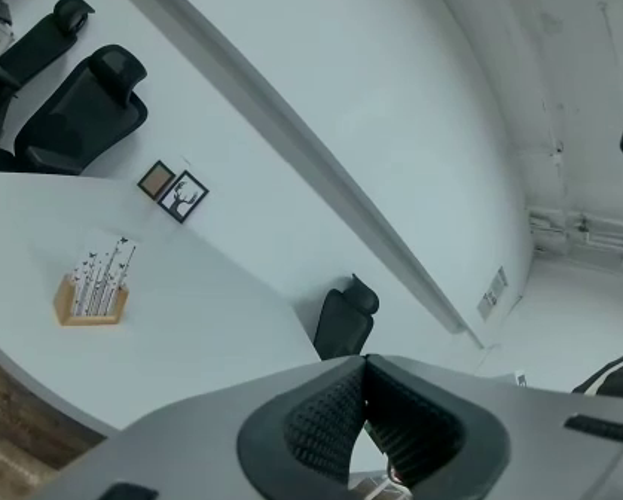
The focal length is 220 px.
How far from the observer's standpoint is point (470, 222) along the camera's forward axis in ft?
4.574

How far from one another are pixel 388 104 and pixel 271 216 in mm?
846

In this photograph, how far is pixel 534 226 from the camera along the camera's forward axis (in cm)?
180.1

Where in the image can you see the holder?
(89, 293)

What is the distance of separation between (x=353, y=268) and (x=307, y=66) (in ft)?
3.538

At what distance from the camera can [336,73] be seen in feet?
2.979

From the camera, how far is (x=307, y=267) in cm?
122.3

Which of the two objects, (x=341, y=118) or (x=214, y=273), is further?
(x=341, y=118)

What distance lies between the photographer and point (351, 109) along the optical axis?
971 millimetres

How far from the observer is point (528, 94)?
987mm

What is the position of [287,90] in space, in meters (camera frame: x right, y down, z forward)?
(-0.130, -0.684, 0.870)

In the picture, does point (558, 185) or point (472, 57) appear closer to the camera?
point (472, 57)

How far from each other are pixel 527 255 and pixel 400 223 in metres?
2.135

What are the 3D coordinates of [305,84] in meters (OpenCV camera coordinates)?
(-0.057, -0.733, 0.883)

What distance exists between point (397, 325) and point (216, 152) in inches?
61.66

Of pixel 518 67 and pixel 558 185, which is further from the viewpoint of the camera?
pixel 558 185

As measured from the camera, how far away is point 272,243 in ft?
3.763

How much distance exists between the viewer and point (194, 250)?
84.5cm
